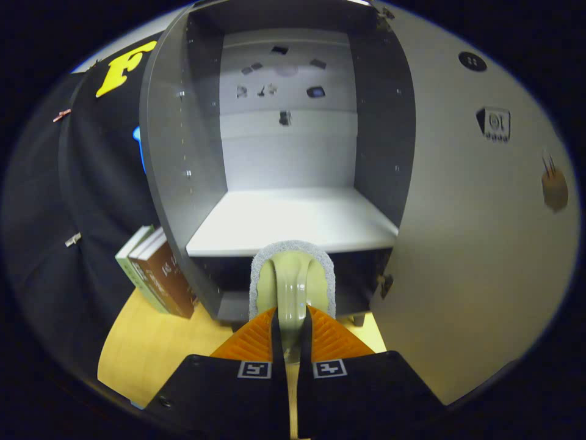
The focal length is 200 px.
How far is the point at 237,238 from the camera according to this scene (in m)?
0.31

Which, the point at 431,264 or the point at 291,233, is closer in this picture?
the point at 431,264

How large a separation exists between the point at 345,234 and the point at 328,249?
46mm

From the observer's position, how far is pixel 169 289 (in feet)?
1.23

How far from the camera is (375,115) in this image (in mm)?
336

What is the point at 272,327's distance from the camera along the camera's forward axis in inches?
4.21

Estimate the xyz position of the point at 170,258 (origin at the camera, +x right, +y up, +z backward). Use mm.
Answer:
(-283, -100, -393)

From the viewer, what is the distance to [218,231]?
1.055ft

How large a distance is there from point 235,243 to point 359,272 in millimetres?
307

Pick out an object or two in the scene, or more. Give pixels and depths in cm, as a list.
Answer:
- scrub brush (293, 278): 14.3 cm

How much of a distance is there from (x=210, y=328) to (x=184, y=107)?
557 mm

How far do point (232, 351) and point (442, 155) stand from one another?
0.27m

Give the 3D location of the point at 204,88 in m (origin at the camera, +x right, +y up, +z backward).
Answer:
(-0.183, 0.318, -0.301)

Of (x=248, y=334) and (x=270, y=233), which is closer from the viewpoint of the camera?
(x=248, y=334)

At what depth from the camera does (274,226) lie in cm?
34.3

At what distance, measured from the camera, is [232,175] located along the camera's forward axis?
49.9 cm

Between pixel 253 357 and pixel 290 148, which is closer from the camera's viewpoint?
pixel 253 357

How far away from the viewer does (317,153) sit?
0.48 metres
